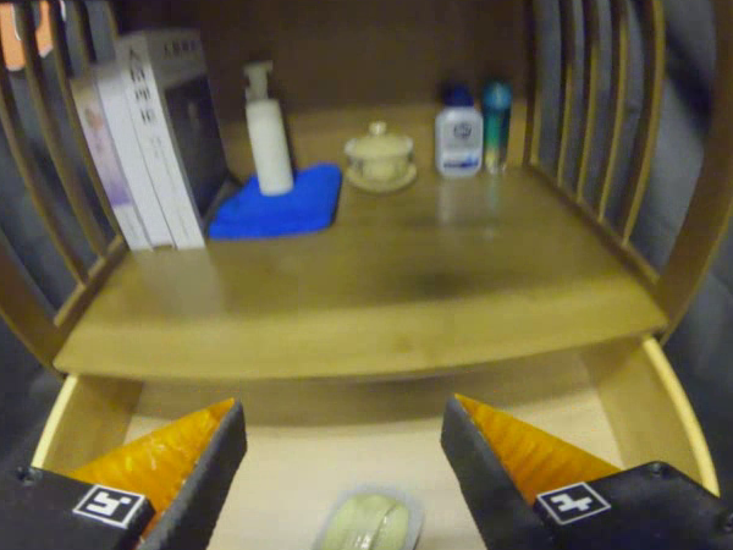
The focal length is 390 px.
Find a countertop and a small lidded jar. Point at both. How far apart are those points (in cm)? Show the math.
Countertop: at (386, 295), depth ≈ 30.4 cm
Small lidded jar: at (380, 154), depth ≈ 42.8 cm
Offset across the image ≈ 16.3 cm
Depth offset = 42.8 − 30.4 = 12.4 cm
Total distance = √(offset across the image² + depth offset²) = √(16.3² + 12.4²) = 20.5 cm
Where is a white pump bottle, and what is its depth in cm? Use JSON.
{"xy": [269, 130], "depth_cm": 44.1}
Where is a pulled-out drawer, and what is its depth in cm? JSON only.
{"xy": [661, 391], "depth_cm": 20.4}
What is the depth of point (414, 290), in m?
0.306
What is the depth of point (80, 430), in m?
0.245
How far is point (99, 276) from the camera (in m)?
0.353
